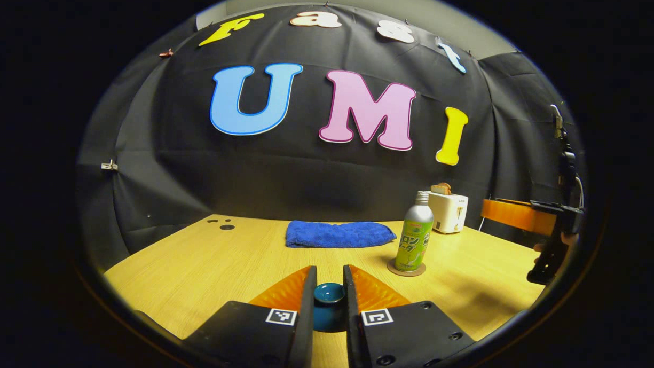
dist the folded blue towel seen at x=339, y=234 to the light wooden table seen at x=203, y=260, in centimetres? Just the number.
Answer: 39.1
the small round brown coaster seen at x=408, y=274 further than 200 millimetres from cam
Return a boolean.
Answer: True
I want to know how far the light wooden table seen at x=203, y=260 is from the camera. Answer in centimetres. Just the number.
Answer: 27.9
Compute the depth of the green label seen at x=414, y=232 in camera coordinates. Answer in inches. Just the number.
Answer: 11.5
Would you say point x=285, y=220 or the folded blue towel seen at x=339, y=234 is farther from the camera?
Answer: point x=285, y=220
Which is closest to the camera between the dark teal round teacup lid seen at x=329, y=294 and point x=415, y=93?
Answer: dark teal round teacup lid seen at x=329, y=294
